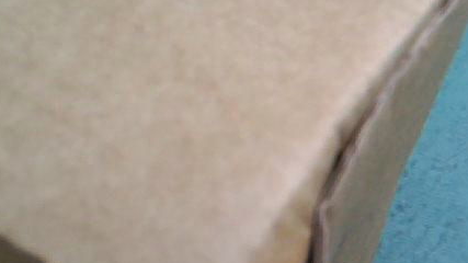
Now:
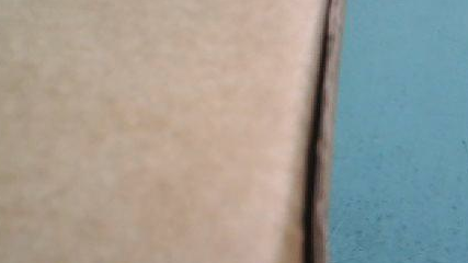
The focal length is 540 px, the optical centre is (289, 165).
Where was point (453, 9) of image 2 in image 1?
out of view
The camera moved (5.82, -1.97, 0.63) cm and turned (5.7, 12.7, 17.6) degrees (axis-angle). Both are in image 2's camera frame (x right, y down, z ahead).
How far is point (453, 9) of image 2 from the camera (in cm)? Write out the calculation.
In image 1: out of view, so can't triangulate
Depth ≈ 36.7 cm
